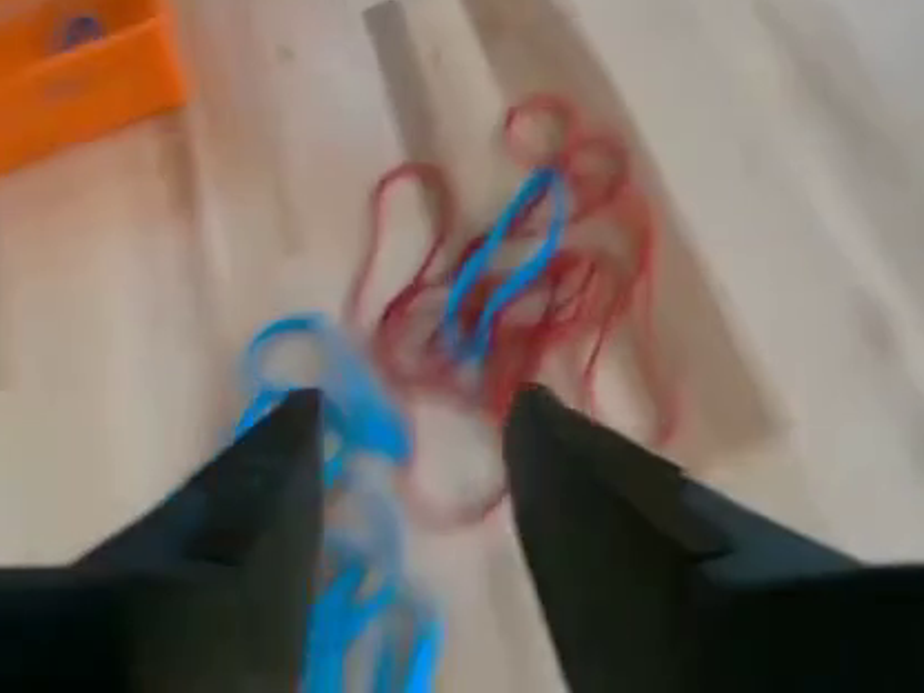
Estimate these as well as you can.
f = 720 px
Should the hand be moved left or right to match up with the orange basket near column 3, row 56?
left

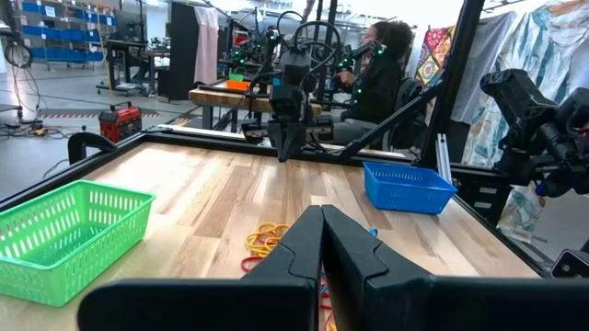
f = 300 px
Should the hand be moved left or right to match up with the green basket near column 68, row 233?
left

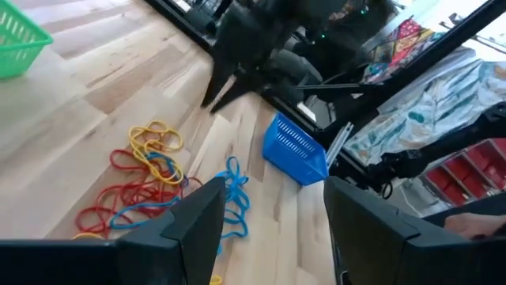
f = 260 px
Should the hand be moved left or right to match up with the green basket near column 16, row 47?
left

